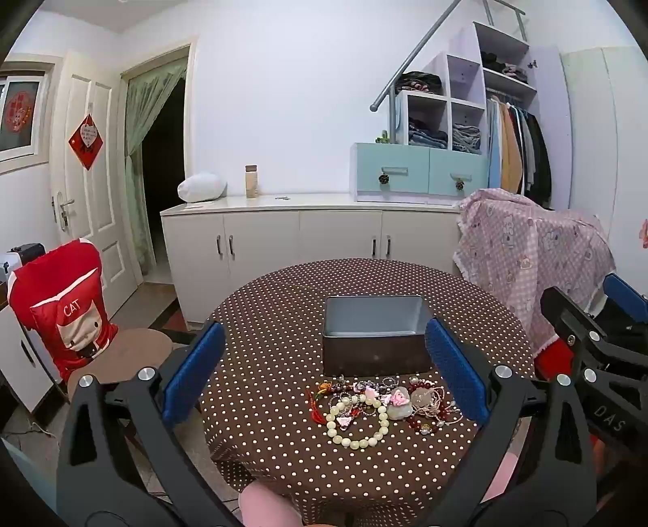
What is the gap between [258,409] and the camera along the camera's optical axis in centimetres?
23.2

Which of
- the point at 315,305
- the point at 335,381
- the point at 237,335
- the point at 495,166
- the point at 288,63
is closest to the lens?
the point at 335,381

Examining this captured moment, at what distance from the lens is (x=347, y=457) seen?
17.8cm

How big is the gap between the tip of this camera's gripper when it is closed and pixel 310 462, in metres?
0.17

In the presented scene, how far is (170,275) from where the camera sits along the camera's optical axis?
6.657 ft

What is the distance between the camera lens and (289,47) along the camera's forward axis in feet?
3.95

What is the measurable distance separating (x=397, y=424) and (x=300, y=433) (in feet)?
0.34

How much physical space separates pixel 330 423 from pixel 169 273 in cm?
238.1

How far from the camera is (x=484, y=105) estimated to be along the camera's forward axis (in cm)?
99.9

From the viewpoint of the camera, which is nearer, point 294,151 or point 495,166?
point 495,166

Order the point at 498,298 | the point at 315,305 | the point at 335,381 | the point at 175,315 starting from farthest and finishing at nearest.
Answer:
the point at 175,315
the point at 498,298
the point at 315,305
the point at 335,381

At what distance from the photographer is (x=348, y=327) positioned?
0.36m

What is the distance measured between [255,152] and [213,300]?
926 millimetres

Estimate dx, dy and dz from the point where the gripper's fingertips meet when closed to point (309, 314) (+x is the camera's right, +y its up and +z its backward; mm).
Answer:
(-29, -74, -291)

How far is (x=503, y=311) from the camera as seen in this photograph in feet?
1.27

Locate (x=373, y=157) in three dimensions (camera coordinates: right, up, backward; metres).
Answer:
(0.224, 0.439, -1.111)

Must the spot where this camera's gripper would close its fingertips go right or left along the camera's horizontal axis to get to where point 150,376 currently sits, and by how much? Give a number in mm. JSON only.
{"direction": "left", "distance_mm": 58}

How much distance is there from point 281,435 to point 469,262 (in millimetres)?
1175

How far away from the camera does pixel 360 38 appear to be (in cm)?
116.8

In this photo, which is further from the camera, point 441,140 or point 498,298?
point 441,140

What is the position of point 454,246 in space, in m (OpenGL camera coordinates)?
(0.643, 0.021, -1.142)

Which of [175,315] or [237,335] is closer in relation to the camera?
[237,335]

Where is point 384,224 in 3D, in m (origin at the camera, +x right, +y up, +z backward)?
(0.266, 0.121, -1.118)

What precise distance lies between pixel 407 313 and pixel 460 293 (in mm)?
199

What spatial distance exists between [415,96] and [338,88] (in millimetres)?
505

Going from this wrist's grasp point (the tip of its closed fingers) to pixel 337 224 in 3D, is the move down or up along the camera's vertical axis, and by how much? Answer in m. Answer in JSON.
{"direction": "up", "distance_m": 0.154}

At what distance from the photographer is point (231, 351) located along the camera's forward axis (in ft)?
1.06
